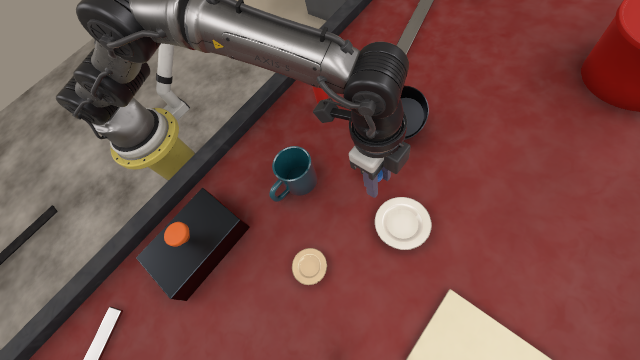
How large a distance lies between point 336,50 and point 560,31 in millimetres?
697

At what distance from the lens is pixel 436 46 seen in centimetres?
72.0

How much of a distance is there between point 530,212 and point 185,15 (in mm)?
589

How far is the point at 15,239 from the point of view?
1772mm

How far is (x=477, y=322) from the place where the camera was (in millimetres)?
452

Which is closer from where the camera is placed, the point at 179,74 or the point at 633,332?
the point at 633,332

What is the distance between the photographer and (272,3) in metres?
1.98

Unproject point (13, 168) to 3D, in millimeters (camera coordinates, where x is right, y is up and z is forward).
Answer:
(-2159, 81, 2072)

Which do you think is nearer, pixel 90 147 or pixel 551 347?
pixel 551 347

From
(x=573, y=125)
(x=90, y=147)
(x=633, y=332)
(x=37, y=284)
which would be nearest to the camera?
(x=633, y=332)

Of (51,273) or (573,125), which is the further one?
(51,273)

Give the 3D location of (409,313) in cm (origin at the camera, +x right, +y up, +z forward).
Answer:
(14.7, -21.9, 48.2)

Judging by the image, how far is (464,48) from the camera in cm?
70.1

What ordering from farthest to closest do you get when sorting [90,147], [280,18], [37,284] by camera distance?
1. [90,147]
2. [37,284]
3. [280,18]

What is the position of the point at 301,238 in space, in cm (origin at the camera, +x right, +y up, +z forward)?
(-3.6, -11.4, 57.1)

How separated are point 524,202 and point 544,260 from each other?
10.1cm

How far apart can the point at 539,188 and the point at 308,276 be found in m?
0.45

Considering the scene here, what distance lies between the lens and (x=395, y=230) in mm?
539

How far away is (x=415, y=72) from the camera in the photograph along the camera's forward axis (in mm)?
697

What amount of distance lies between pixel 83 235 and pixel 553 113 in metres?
2.21

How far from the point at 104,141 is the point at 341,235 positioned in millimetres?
2141

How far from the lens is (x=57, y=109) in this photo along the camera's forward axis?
2.27m

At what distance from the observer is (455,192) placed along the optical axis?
55.5cm
